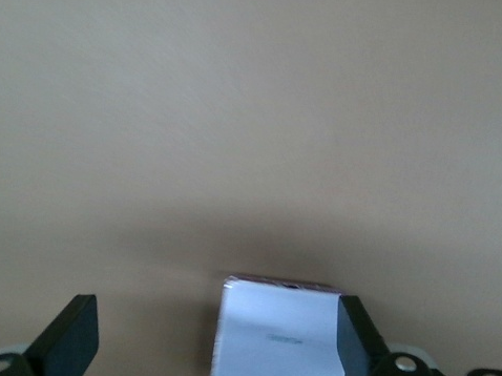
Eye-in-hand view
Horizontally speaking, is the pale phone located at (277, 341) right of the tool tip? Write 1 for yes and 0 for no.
1
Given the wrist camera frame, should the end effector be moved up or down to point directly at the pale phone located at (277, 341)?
Nudge it down.
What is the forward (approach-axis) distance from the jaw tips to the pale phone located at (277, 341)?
Something like 30 mm.
